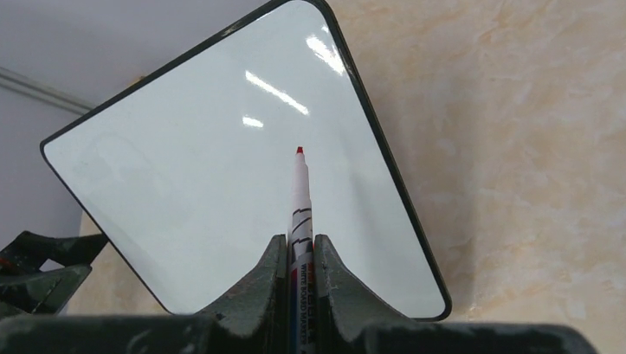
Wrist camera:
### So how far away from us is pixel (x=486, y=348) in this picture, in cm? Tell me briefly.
The depth of pixel (x=486, y=348) is 3.2cm.

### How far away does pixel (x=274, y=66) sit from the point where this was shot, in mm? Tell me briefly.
In camera coordinates, pixel (x=274, y=66) has a depth of 269mm.

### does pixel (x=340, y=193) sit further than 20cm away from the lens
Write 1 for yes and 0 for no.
1

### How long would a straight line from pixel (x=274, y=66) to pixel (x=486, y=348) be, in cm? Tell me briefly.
A straight line from pixel (x=274, y=66) to pixel (x=486, y=348) would be 25.9cm long.

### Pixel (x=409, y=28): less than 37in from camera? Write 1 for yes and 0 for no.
1

